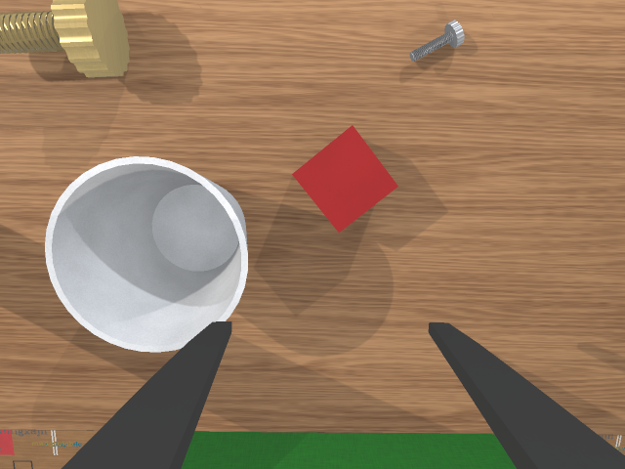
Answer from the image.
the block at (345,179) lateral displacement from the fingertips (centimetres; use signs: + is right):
+1.4
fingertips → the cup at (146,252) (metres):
0.157
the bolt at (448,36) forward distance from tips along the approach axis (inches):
5.0
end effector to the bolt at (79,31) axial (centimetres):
9.1
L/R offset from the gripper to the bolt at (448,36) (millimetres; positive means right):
+77
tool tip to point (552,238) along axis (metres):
0.130
